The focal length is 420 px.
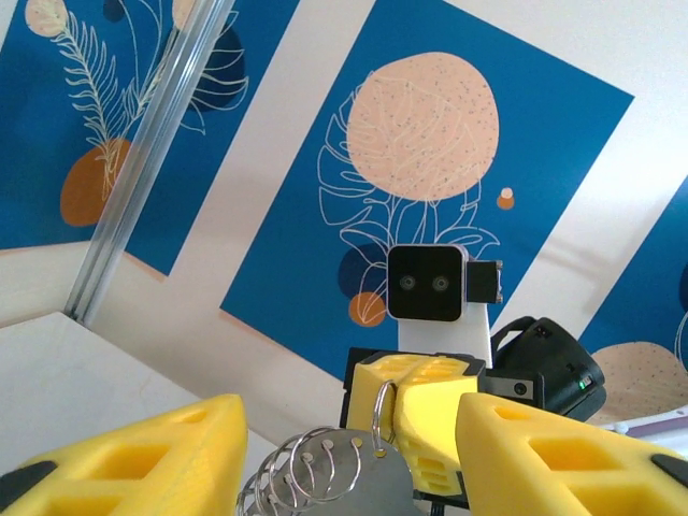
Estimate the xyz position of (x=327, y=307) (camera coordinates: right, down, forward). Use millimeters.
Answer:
(-29, 86, 723)

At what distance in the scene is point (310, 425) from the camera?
0.746m

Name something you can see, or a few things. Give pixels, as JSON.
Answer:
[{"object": "keyring", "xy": [355, 485]}]

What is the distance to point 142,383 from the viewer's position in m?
0.665

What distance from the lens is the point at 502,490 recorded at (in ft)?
0.223

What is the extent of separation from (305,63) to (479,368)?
2.091 ft

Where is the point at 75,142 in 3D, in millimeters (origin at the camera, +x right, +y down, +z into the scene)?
(-383, -163, 596)

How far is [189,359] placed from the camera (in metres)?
0.769

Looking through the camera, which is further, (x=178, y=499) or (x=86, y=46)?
(x=86, y=46)

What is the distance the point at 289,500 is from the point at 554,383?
19.2 cm

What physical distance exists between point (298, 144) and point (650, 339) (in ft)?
2.092

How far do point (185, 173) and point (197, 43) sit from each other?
0.214 meters

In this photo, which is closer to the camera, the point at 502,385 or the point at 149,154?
the point at 502,385

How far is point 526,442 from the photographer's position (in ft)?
0.225

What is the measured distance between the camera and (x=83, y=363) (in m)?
0.638

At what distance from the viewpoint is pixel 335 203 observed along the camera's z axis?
70.4 cm

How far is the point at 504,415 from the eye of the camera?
80 millimetres

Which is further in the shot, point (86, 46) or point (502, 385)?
point (86, 46)
